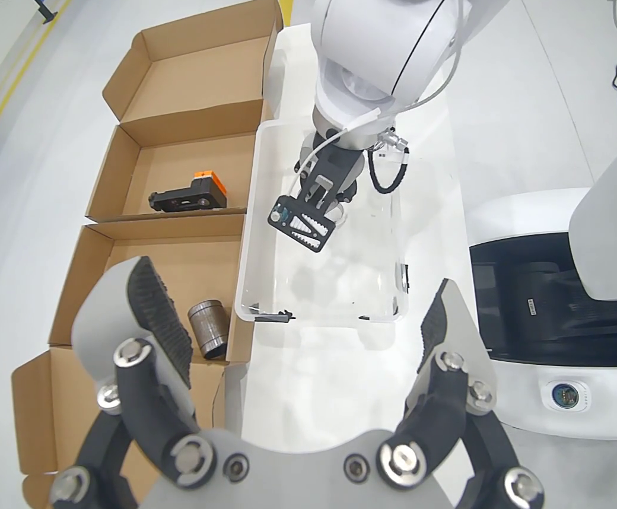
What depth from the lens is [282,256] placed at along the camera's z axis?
0.449 metres

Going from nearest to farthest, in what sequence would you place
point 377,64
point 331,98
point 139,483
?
point 377,64
point 331,98
point 139,483

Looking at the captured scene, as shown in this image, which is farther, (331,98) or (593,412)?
(593,412)

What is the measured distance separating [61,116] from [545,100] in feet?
9.122

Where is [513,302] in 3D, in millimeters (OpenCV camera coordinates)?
(527, 124, 723)

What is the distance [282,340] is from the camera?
0.405 metres

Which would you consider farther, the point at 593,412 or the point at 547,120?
the point at 547,120

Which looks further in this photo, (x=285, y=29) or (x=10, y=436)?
(x=10, y=436)

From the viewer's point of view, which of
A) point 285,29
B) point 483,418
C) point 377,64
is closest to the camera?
point 483,418

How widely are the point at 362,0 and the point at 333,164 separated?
131 mm

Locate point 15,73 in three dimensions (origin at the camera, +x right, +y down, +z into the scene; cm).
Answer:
(-256.1, -160.0, 223.5)

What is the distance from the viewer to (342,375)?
1.228 feet

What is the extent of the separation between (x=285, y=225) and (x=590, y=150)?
139.0 centimetres

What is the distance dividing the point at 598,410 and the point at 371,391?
1.739 feet

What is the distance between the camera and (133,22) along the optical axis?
6.861 feet

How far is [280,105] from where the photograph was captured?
563mm

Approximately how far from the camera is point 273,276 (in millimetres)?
438

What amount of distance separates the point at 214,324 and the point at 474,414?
0.359 metres

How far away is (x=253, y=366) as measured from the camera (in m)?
0.399

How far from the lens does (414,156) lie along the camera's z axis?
0.471 metres

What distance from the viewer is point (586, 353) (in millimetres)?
606

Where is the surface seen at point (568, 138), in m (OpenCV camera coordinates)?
(1.015, -0.455, 1.091)

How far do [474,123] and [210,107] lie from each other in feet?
3.722
